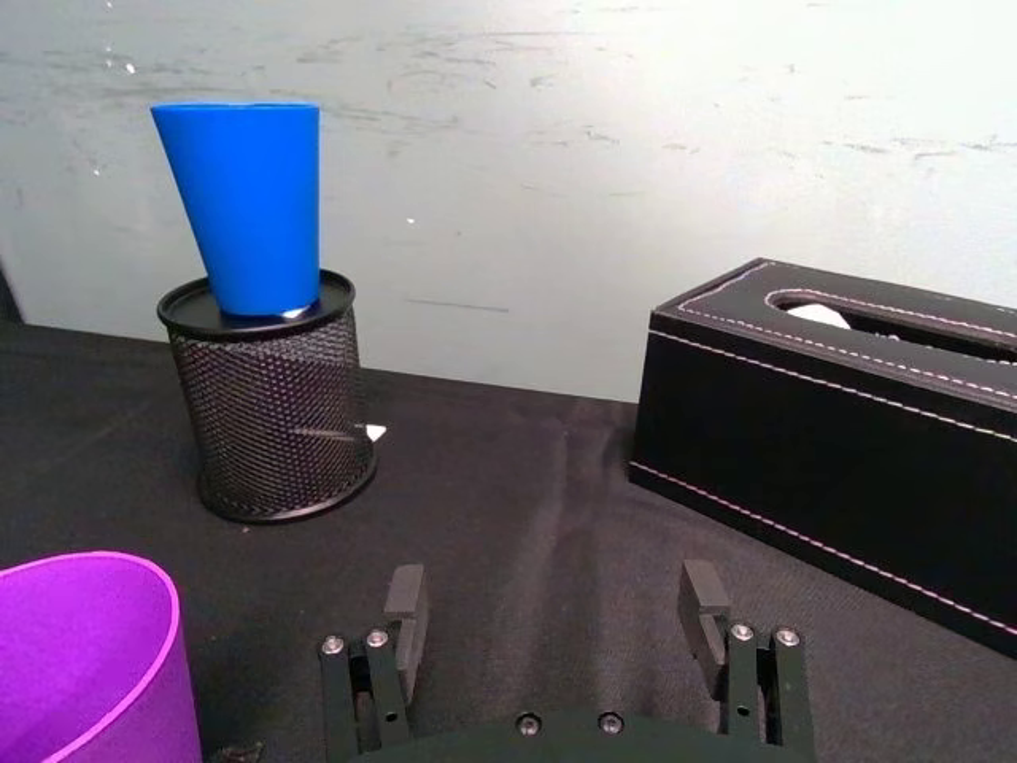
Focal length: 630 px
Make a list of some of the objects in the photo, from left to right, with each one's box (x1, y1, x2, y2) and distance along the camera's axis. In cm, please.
1. purple cup: [0, 552, 200, 763]; 15.9 cm
2. blue cup: [151, 103, 319, 316]; 23.4 cm
3. black mesh pen holder: [157, 270, 375, 523]; 26.5 cm
4. black tissue box: [629, 261, 1017, 656]; 23.9 cm

